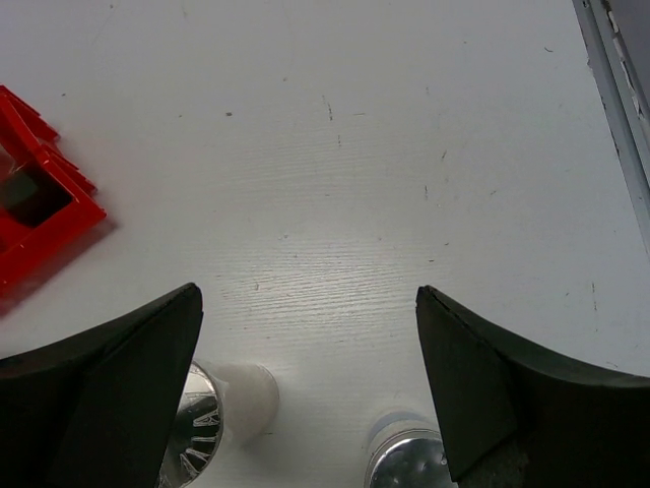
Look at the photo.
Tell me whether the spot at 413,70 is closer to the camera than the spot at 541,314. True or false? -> false
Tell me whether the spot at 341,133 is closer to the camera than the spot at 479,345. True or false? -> false
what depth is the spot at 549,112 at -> Roughly 0.40 m.
